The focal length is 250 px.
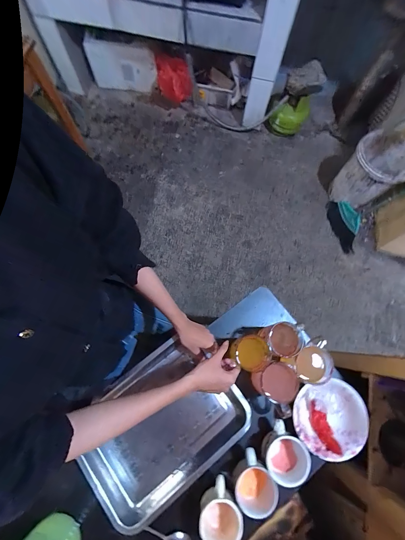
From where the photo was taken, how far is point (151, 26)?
1223 millimetres

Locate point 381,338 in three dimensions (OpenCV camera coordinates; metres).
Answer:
(0.940, 0.362, 1.313)

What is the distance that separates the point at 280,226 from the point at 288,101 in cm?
71.9

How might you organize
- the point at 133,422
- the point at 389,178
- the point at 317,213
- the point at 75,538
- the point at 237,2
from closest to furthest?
1. the point at 133,422
2. the point at 75,538
3. the point at 237,2
4. the point at 389,178
5. the point at 317,213

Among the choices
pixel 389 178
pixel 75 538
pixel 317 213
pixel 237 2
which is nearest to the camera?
pixel 75 538

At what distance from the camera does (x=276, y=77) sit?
1.32m

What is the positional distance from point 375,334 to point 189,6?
1.78 m

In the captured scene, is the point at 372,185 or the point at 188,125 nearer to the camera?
the point at 372,185

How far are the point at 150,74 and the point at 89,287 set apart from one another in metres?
1.69

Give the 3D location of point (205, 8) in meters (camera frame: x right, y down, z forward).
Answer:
(0.013, -1.109, 1.058)

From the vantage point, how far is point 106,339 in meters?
0.41

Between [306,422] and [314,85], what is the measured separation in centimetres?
164.0

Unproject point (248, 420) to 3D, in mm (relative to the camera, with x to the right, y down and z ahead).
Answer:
(100, 328, 543)

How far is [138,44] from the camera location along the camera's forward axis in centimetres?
138.5

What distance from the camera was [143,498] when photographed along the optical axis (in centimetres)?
52.4

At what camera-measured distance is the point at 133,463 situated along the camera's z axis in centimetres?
55.0

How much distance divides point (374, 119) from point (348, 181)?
2.232ft

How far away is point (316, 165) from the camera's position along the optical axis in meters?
1.56

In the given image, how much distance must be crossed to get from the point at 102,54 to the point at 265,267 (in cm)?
157.6

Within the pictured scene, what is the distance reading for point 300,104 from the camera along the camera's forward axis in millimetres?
1428

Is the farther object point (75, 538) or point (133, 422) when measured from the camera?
point (75, 538)

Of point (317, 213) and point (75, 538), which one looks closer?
point (75, 538)

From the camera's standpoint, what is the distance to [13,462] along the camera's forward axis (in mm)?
258
